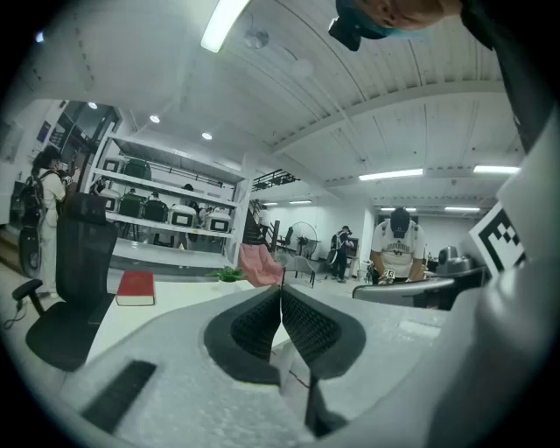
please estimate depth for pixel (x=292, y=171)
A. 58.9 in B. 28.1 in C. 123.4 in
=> C.
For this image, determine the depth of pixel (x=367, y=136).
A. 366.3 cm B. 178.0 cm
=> B.
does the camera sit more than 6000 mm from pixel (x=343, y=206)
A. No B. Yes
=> A.
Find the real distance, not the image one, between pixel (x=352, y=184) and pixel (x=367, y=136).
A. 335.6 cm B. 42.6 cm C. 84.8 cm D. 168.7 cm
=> D.
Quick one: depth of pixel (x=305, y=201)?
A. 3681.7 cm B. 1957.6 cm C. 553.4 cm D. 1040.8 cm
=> C.
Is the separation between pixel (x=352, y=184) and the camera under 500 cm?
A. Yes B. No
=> A.
